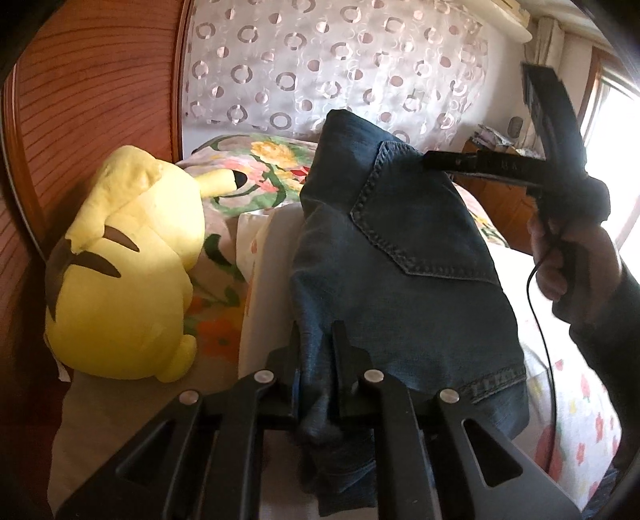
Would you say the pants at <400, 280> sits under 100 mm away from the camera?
No.
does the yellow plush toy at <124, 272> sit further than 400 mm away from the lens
No.
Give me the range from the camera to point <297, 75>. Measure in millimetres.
1315 mm.
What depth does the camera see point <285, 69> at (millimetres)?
1270 mm.
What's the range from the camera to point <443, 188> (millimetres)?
183 mm.
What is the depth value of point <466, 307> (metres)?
0.135 m.
